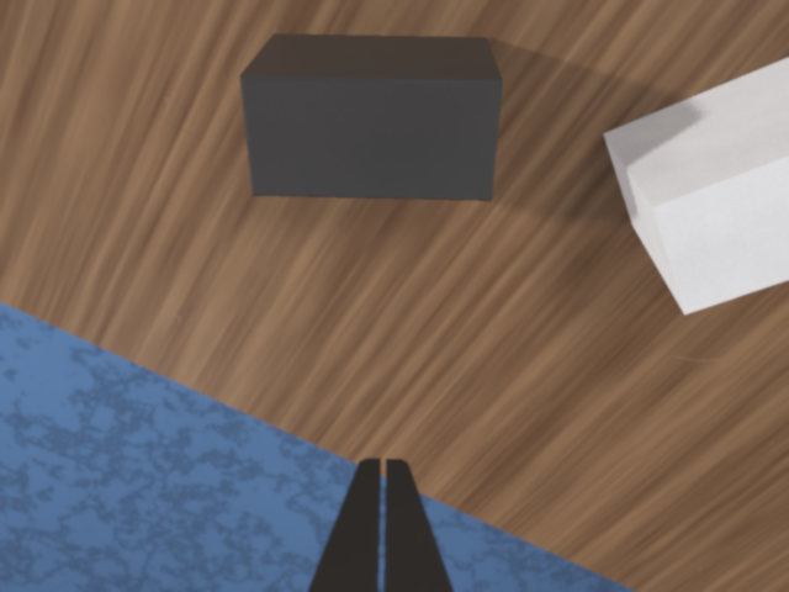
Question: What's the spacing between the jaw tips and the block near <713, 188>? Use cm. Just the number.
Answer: 11.2

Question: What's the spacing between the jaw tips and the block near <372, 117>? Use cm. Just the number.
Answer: 8.9

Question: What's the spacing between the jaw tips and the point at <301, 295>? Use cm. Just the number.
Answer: 13.3

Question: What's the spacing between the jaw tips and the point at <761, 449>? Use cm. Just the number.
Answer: 23.3

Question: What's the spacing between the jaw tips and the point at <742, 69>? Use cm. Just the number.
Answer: 17.3

